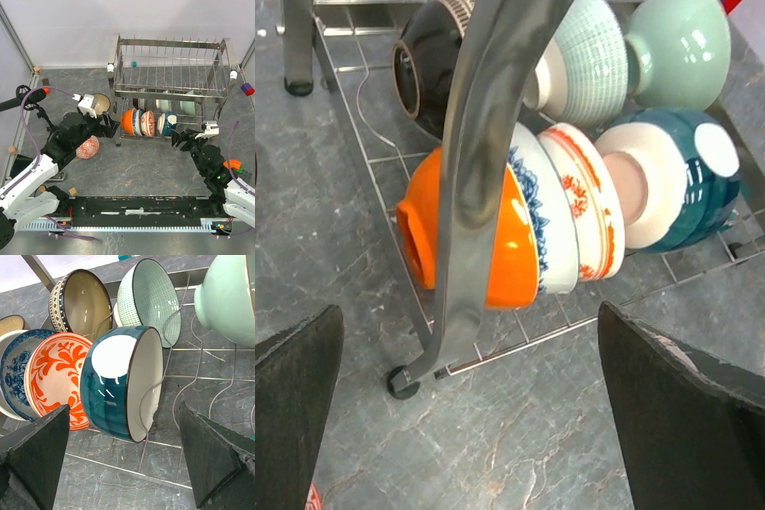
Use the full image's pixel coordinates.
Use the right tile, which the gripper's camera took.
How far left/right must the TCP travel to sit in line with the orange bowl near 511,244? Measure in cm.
2.2 centimeters right, roughly.
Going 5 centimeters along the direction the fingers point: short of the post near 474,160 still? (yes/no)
No.
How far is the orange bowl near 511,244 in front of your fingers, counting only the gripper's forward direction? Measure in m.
About 0.078 meters, forward only.
